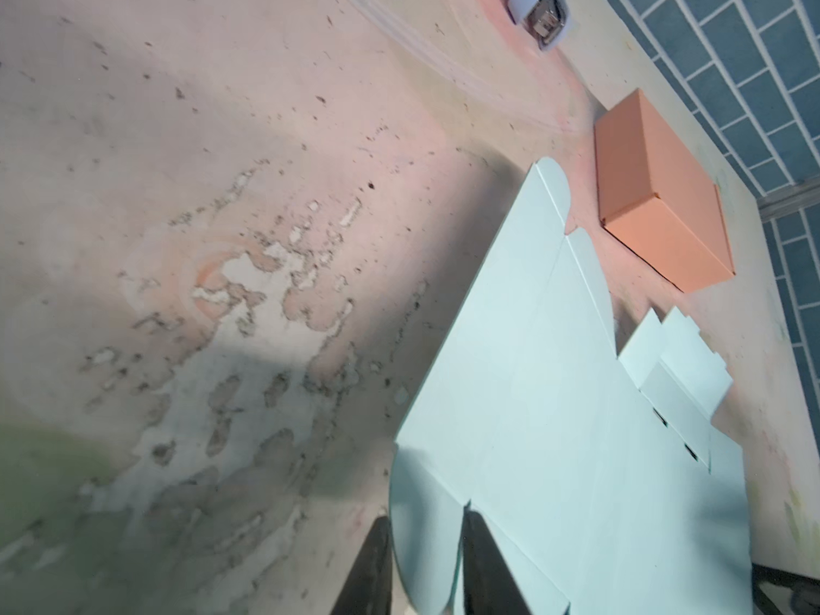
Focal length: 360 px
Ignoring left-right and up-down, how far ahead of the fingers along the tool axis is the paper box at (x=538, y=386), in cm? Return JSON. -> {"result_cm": 8.6}
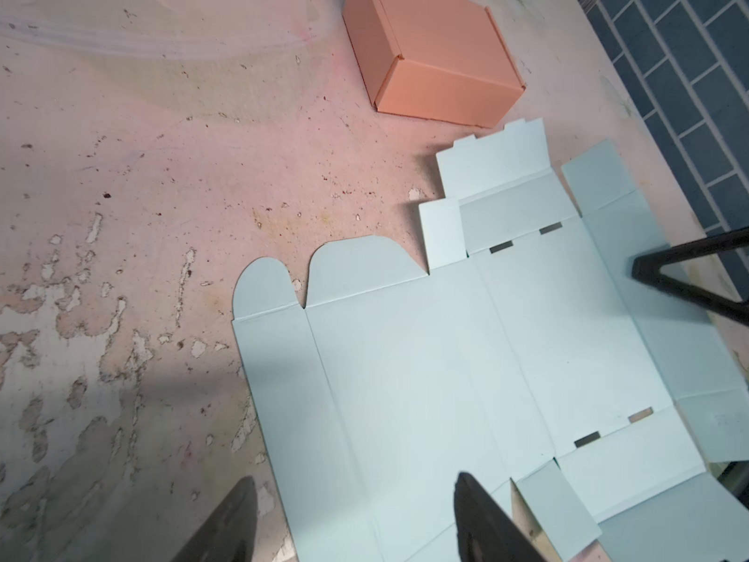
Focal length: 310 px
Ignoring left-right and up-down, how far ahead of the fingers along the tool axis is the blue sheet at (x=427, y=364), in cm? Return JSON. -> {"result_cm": 11.4}
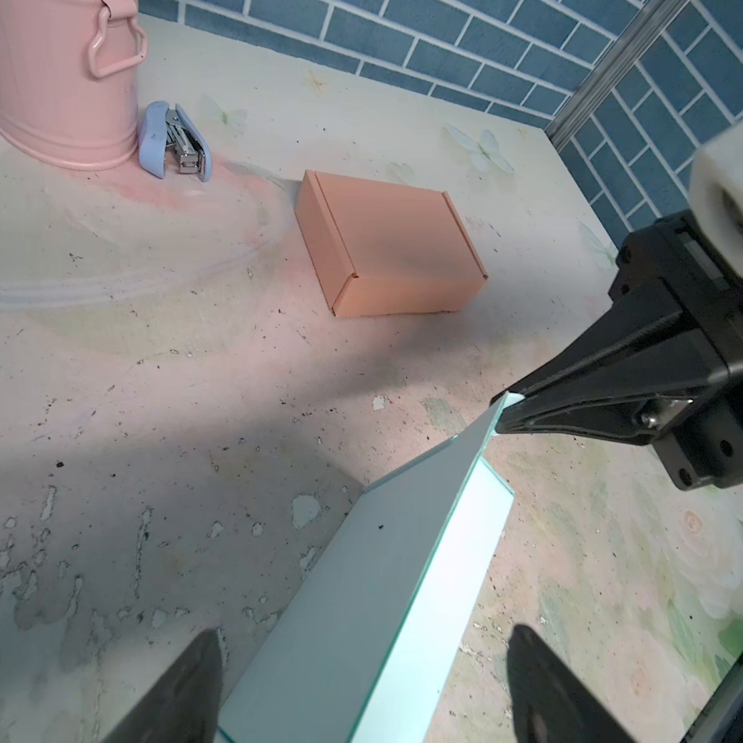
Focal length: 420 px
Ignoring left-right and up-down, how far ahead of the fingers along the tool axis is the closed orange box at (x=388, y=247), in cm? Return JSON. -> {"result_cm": 29.9}
